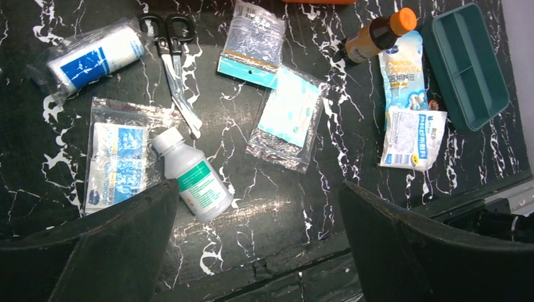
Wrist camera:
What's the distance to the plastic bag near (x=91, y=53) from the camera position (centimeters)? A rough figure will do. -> 25 centimeters
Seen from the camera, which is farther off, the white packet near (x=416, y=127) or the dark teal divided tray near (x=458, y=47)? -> The dark teal divided tray
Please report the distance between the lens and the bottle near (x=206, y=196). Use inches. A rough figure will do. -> 11 inches
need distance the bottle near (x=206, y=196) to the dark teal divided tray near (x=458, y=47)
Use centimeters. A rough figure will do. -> 55 centimeters
